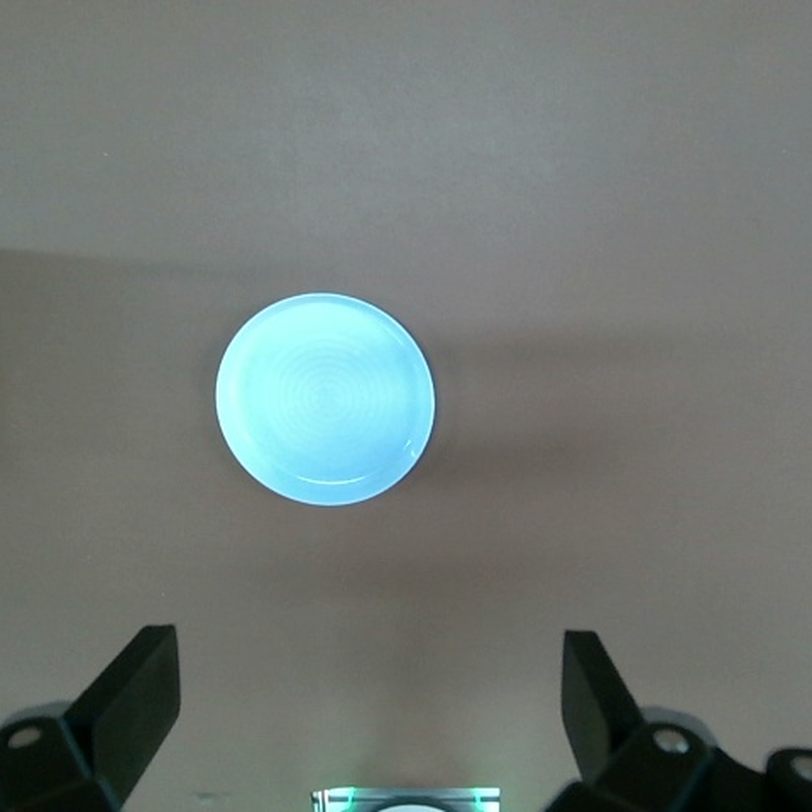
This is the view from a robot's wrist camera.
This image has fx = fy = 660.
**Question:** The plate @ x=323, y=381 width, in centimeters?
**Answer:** 18.6

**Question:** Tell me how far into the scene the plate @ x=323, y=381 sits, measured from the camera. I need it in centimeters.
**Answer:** 56.4

